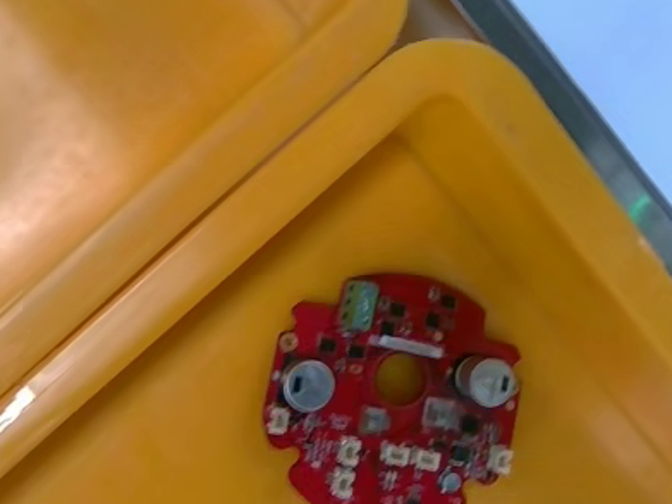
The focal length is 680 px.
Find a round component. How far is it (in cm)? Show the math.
Location: (306, 384)
Edge pixels: (282, 386), (334, 386)
Span in pixels = 334 - 282 = 52 px
Real span: about 1.7 cm
Distance = focal length * real span / span in pixels = 680 * 1.7 / 52 = 22.2 cm
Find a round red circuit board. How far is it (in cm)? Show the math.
Location: (354, 449)
Edge pixels: (268, 387), (514, 418)
Span in pixels = sqrt((514 - 268)^2 + (418 - 387)^2) = 248 px
Real span: about 9.0 cm
Distance = focal length * real span / span in pixels = 680 * 9.0 / 248 = 24.7 cm
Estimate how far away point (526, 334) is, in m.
0.251
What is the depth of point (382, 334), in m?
0.240
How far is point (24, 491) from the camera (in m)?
0.236
